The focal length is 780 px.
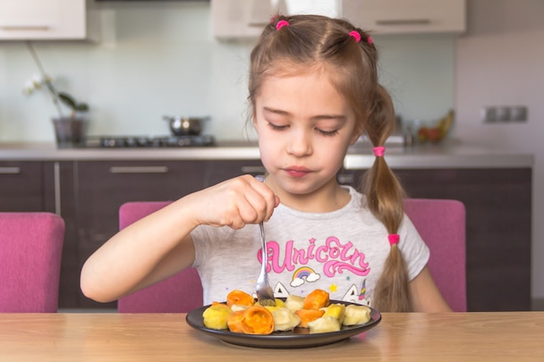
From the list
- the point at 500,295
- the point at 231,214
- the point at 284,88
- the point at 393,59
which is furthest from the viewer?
the point at 393,59

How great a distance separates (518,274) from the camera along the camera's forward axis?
2956mm

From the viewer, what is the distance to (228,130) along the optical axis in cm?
373

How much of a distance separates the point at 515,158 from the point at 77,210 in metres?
1.74

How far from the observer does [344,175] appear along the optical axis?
304 cm

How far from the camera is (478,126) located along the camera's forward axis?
12.0 feet

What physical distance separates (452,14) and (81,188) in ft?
5.53

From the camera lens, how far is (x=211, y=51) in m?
3.69

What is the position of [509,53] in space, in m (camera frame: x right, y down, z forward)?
(1.10, -0.59, 3.61)

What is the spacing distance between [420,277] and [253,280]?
0.30 metres

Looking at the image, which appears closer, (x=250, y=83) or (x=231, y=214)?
(x=231, y=214)

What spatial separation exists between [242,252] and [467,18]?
258cm

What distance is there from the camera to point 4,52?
3.68m

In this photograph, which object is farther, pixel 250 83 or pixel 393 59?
pixel 393 59

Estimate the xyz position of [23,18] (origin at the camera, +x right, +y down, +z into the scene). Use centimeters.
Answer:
(-106, -70, 335)

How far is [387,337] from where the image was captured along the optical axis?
3.00ft

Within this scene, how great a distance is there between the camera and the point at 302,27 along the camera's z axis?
134 centimetres

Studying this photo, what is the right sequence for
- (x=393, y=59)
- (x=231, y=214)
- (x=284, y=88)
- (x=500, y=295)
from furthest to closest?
(x=393, y=59)
(x=500, y=295)
(x=284, y=88)
(x=231, y=214)

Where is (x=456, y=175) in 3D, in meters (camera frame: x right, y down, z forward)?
(0.70, -0.02, 2.97)

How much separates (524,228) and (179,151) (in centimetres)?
137

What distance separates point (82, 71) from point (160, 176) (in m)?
0.85

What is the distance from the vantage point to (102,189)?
3174 mm
